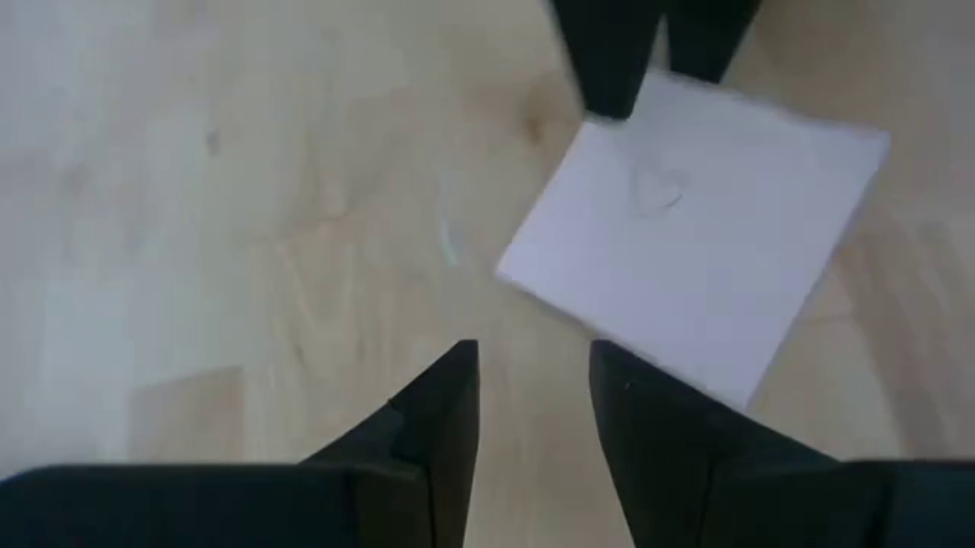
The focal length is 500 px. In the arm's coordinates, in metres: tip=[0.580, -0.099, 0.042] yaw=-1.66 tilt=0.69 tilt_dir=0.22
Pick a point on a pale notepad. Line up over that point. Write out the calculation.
Pale notepad: at (686, 276)
Spot straight below the gripper: (556, 379)
Error right in the picture ≈ 0.038 m
Error up in the picture ≈ 0.027 m
Picture right, in the arm's axes = (cos(yaw), sin(yaw)) = (cos(-1.66), sin(-1.66)) = (-0.089, -0.996)
Picture up, in the arm's axes = (-sin(yaw), cos(yaw)) = (0.996, -0.089)
Move = error right · picture right + error up · picture up = 0.038 · (-0.089, -0.996) + 0.027 · (0.996, -0.089) = (0.024, -0.040) m
New position = tip + move = (0.580, -0.099) + (0.024, -0.040) = (0.604, -0.139) m
Distance to move = √(0.024² + (-0.040)²) = 0.047 m
Already lined up (within 0.02 m)? 0.047 ≥ 0.02, so no
